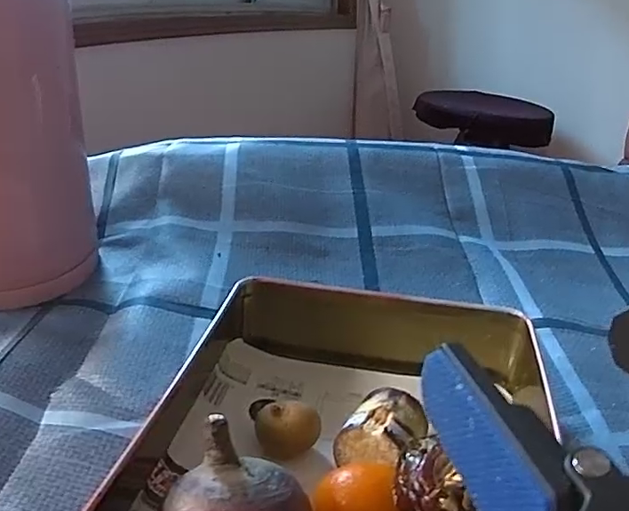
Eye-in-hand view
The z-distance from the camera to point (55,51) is 28.9 centimetres.
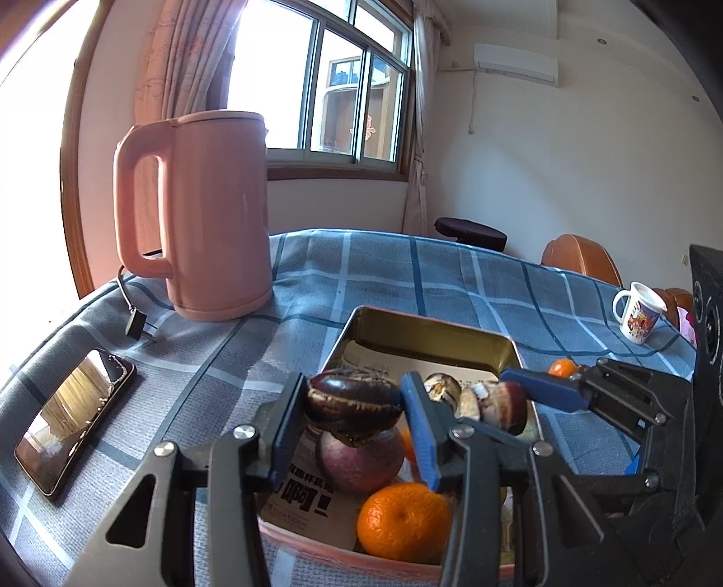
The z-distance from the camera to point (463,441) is 7.1 centimetres.
